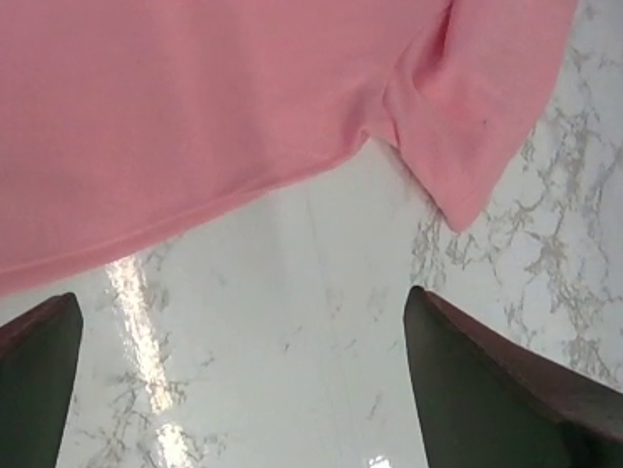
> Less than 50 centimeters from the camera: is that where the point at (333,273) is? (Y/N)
Y.
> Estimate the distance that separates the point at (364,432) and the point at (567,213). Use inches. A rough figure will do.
The distance separating the point at (364,432) and the point at (567,213) is roughly 7 inches.
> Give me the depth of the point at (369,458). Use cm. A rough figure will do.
Seen from the camera, the point at (369,458) lies at a depth of 32 centimeters.
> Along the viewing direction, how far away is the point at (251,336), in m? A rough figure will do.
The camera sees the point at (251,336) at a depth of 0.28 meters.
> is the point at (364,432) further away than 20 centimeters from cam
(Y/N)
Y.
